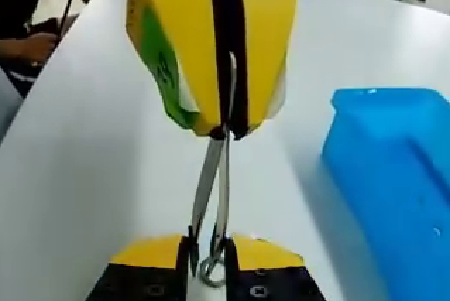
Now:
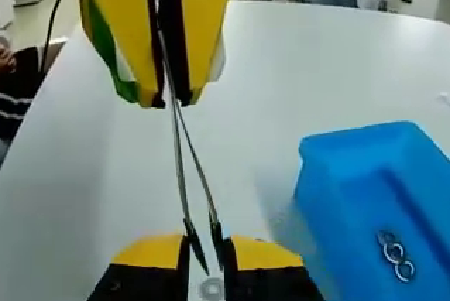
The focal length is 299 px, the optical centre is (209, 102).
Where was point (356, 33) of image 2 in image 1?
[376, 20]
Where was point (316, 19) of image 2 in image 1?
[336, 1]
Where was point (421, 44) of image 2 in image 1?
[437, 34]
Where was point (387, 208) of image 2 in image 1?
[411, 175]
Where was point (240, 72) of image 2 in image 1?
hidden
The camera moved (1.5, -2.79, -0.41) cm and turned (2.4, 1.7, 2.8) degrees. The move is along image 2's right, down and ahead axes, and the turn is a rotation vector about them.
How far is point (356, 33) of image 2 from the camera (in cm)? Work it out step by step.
In image 1: (376, 20)
Lens distortion: too large to triangulate
Depth ≈ 57.0 cm
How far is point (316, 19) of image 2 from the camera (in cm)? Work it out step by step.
In image 1: (336, 1)
Lens distortion: too large to triangulate
Depth ≈ 61.9 cm
